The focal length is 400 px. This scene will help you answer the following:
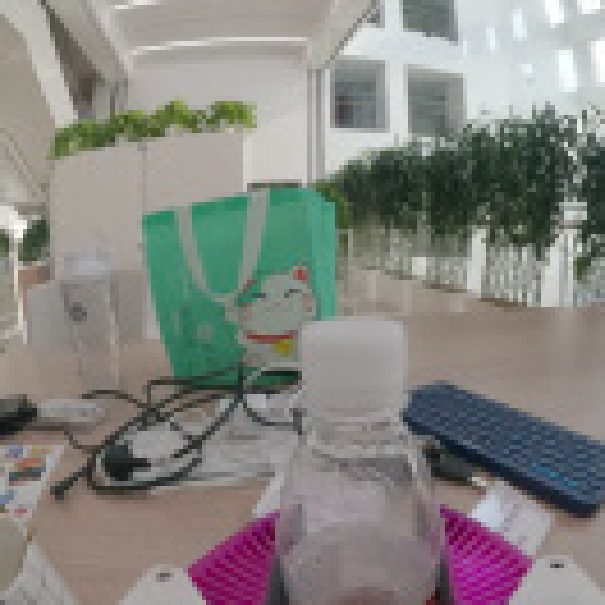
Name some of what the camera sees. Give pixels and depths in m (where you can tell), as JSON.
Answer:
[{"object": "headset", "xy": [130, 433], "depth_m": 0.381}, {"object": "teal bag", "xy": [245, 286], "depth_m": 0.492}, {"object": "clear plastic water bottle", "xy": [359, 533]}, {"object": "dark keyboard", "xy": [515, 442], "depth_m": 0.297}]

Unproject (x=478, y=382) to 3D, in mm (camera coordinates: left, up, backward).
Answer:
(-231, -103, -484)

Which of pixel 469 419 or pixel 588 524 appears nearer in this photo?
pixel 588 524

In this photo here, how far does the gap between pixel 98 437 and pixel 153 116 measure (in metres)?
2.906

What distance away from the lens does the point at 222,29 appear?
5.774 m

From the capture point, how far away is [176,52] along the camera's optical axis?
6.177 metres

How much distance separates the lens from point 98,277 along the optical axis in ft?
1.630

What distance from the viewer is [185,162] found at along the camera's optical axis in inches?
104.23

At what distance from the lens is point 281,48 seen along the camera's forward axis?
6425 mm

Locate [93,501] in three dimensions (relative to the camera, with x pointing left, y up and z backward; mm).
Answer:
(180, -154, -267)

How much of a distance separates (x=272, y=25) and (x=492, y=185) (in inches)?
218.92

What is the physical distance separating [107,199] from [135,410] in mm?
2594

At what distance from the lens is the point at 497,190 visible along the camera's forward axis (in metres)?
2.587

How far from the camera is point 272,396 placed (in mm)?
466

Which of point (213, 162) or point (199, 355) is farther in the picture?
point (213, 162)

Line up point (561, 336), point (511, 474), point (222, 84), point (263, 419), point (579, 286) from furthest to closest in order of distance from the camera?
point (222, 84) > point (579, 286) > point (561, 336) > point (263, 419) > point (511, 474)

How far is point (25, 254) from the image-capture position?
8.608 ft

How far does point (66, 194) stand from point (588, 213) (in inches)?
137.68
